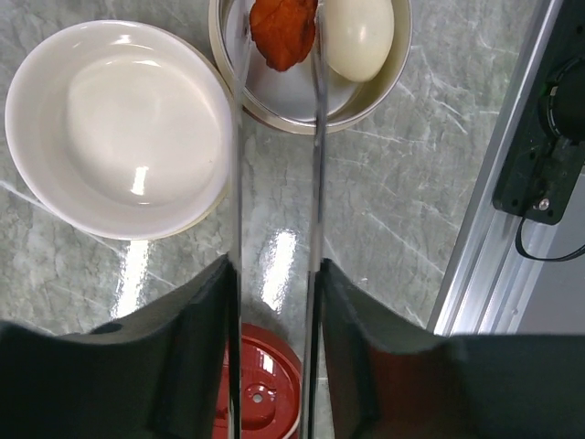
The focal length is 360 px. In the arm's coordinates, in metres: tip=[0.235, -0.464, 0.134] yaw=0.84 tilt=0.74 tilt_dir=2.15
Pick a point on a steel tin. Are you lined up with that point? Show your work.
Steel tin: pixel (279, 96)
Spot straight below the gripper: (248, 219)
Error right in the picture ≈ 0.019 m
Error up in the picture ≈ 0.085 m
Picture right, in the arm's axes = (cos(yaw), sin(yaw)) = (cos(0.84), sin(0.84)) = (0.667, 0.745)
Picture up, in the arm's axes = (-sin(yaw), cos(yaw)) = (-0.745, 0.667)
Move = error right · picture right + error up · picture up = 0.019 · (0.667, 0.745) + 0.085 · (-0.745, 0.667) = (-0.051, 0.071) m
Goal = tip + move = (0.235, -0.464) + (-0.051, 0.071) = (0.184, -0.393) m
Length of the move = √((-0.051)² + 0.071²) = 0.087 m
Lined up (within 0.02 m)? 0.087 ≥ 0.02, so no
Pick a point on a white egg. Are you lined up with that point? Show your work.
White egg: pixel (358, 36)
Spot straight below the gripper: (248, 219)
Error right in the picture ≈ 0.059 m
Error up in the picture ≈ 0.114 m
Picture right, in the arm's axes = (cos(yaw), sin(yaw)) = (cos(0.84), sin(0.84)) = (0.667, 0.745)
Picture up, in the arm's axes = (-sin(yaw), cos(yaw)) = (-0.745, 0.667)
Move = error right · picture right + error up · picture up = 0.059 · (0.667, 0.745) + 0.114 · (-0.745, 0.667) = (-0.046, 0.120) m
Goal = tip + move = (0.235, -0.464) + (-0.046, 0.120) = (0.189, -0.344) m
Length of the move = √((-0.046)² + 0.120²) = 0.129 m
Lined up (within 0.02 m)? 0.129 ≥ 0.02, so no
